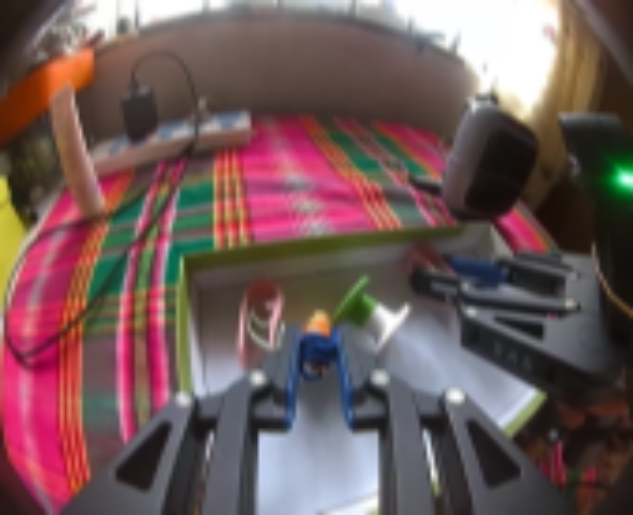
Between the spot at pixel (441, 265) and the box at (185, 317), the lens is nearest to the box at (185, 317).
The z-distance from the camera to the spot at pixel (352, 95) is 40.8 cm.
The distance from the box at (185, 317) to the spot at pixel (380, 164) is 27.5 cm.
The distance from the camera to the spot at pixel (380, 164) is 28.1 cm.
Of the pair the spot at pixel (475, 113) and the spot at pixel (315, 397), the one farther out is the spot at pixel (475, 113).
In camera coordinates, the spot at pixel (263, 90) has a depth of 36.4 cm.
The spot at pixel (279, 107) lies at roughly 39.9 cm from the camera.
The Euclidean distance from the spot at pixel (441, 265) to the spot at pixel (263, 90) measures 43.7 cm.
